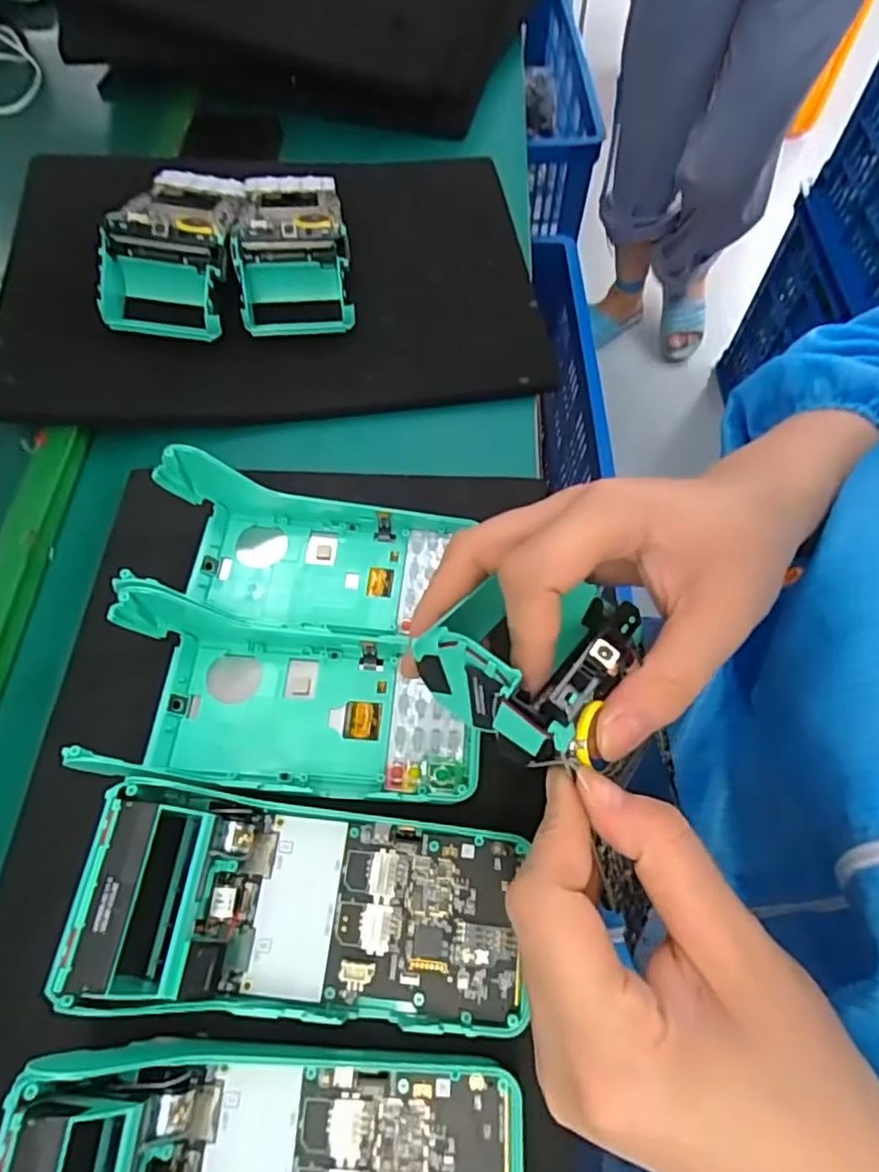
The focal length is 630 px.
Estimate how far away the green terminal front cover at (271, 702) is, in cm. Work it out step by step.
Opposite edges: (117, 579), (473, 793)
True span ≈ 18.9 cm
Span in pixels = √((473 − 117)² + (793 − 579)²) = 415 px
Distance = focal length × true span ÷ span in pixels = 630 × 18.9 ÷ 415 = 28.7 cm
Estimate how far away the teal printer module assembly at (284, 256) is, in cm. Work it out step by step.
Opposite edges: (292, 175), (292, 336)
True span ≈ 11.0 cm
Span in pixels = 336 − 175 = 161 px
Distance = focal length × true span ÷ span in pixels = 630 × 11.0 ÷ 161 = 43.0 cm
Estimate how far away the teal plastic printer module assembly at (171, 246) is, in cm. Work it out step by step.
Opposite edges: (171, 170), (171, 339)
True span ≈ 11.2 cm
Span in pixels = 339 − 170 = 169 px
Distance = focal length × true span ÷ span in pixels = 630 × 11.2 ÷ 169 = 41.8 cm
